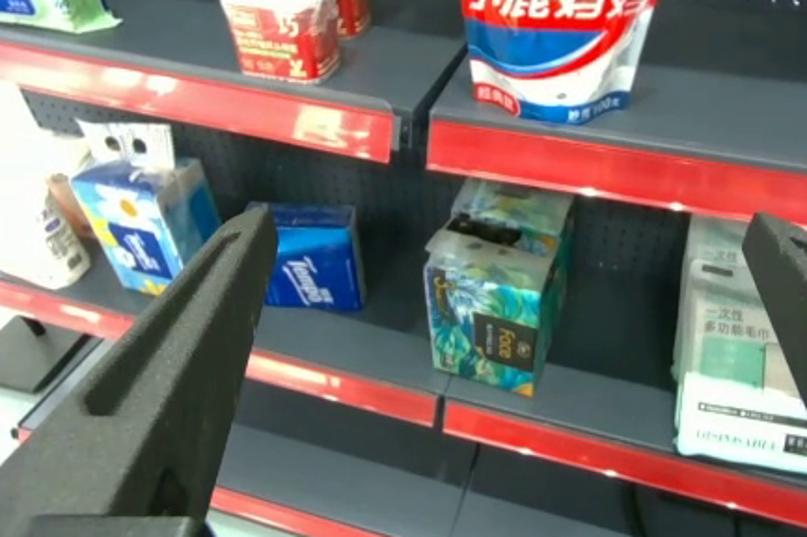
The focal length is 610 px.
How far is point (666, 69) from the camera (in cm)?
53.3
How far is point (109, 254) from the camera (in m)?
0.79
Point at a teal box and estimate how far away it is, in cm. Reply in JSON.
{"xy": [498, 286], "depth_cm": 62.0}
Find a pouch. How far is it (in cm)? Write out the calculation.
Location: (554, 6)
Opposite edges: (465, 18), (651, 18)
Apparent span = 651 − 465 = 186 px
Physical span ≈ 13.3 cm
Distance from the camera = focal length × physical span ÷ apparent span = 610 × 13.3 ÷ 186 = 43.6 cm
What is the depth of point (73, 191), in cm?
73.0
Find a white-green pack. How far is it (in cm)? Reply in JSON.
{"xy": [750, 360], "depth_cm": 68.3}
